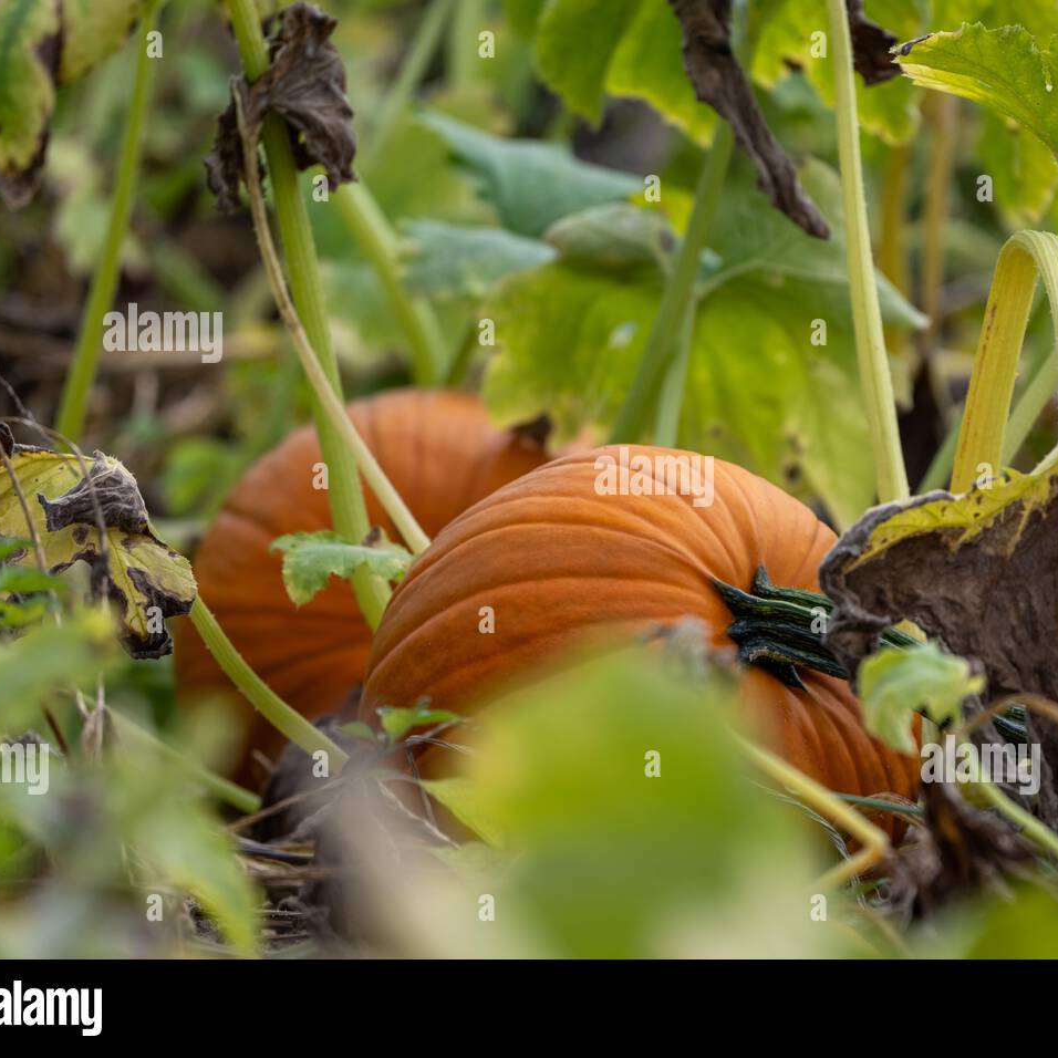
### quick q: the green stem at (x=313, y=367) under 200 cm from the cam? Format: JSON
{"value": true}

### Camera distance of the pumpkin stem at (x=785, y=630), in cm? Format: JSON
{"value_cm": 103.9}

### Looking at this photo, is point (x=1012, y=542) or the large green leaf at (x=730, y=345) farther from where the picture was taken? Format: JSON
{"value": "large green leaf at (x=730, y=345)"}

